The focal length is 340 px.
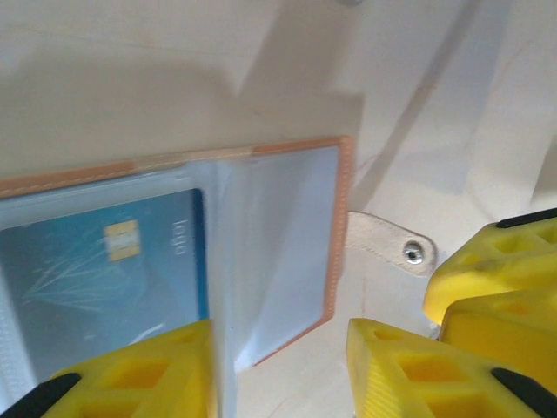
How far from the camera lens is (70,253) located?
0.289ft

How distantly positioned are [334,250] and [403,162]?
0.253 feet

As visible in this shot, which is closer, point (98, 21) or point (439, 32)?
point (98, 21)

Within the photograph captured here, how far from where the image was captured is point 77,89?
0.285ft

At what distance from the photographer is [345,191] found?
174 mm

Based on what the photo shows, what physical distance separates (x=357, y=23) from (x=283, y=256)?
10.7 cm

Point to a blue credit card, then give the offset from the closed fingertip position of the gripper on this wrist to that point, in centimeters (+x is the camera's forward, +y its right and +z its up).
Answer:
(104, 261), offset (0.1, -5.0, 2.0)

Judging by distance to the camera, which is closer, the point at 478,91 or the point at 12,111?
the point at 12,111

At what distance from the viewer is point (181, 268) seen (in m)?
0.113

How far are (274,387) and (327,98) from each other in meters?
0.157

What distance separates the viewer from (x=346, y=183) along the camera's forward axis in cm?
17.5

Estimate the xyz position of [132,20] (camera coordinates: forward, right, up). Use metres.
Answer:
(0.090, -0.039, 0.050)

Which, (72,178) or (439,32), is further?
(439,32)

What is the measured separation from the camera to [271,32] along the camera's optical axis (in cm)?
12.0

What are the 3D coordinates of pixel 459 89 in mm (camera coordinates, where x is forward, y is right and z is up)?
(233, 124, 82)

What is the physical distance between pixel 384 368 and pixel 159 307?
76 mm

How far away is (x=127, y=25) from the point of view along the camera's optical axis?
0.295 ft

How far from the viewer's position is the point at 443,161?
0.828 ft
